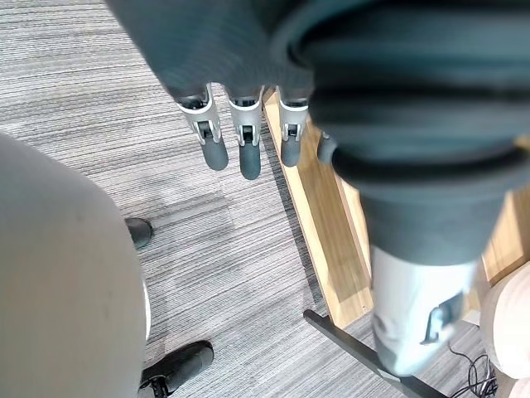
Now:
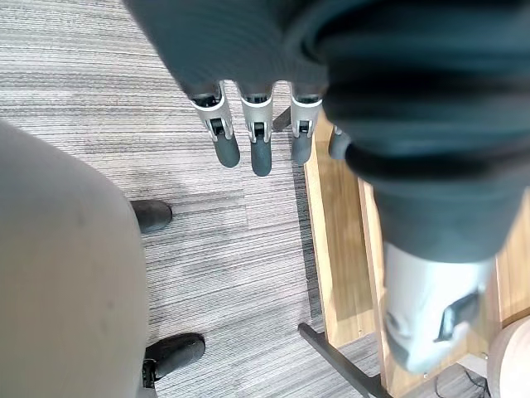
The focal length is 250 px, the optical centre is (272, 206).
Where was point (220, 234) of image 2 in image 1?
[207, 239]
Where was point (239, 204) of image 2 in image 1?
[221, 205]
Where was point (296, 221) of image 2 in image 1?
[283, 212]
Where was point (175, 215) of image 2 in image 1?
[155, 229]
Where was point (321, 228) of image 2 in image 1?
[308, 216]
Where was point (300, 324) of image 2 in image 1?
[304, 311]
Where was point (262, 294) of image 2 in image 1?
[261, 290]
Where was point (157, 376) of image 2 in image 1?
[170, 390]
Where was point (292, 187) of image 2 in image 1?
[272, 178]
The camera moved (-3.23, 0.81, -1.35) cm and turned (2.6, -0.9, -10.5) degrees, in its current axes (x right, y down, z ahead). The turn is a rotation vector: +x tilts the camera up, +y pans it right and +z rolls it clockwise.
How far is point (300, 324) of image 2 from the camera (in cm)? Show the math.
Same point in image 1: (304, 311)
Lens distortion: small
Corrected for the turn = (304, 311) rotated by (-2.6, 0.9, 10.5) degrees = (288, 329)
Disparity in x = 288 − 300 = -12 px
Pixels from centre = 288 − 272 = 16 px
Depth = (focal length × move right − pixels from centre × move ahead) ÷ disparity = (250 × (-3.23) − 16 × (-1.35)) ÷ (-12) = (-807.5 − (-21.6)) ÷ (-12) = -785.9 ÷ (-12) = 65.5 cm
